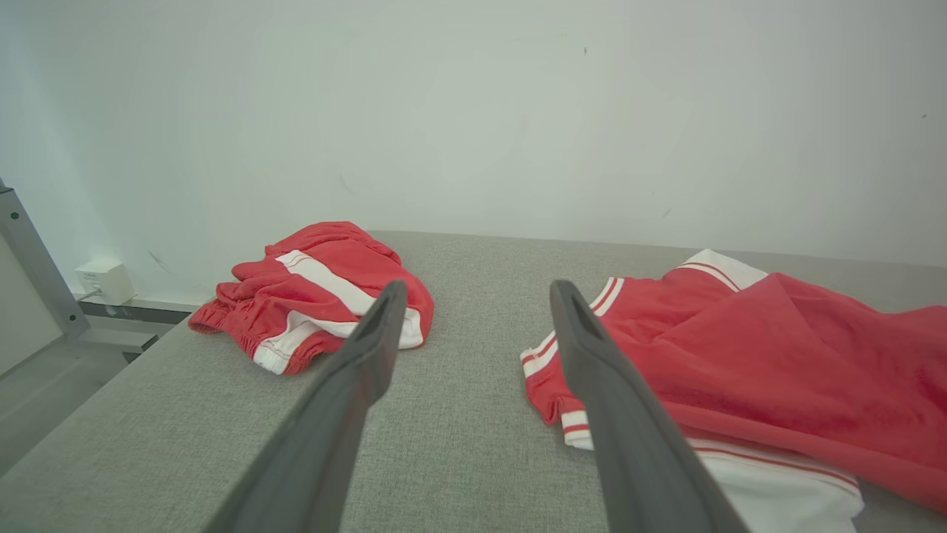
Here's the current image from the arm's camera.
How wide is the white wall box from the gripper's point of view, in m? About 0.096 m
